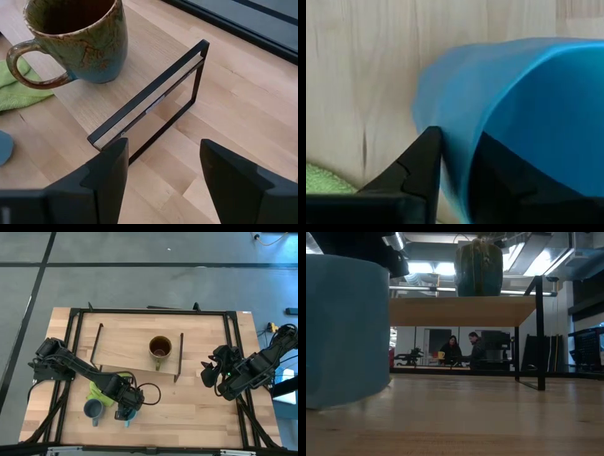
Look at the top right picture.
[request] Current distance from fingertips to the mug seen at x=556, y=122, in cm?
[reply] The fingertips are 5.7 centimeters from the mug seen at x=556, y=122.
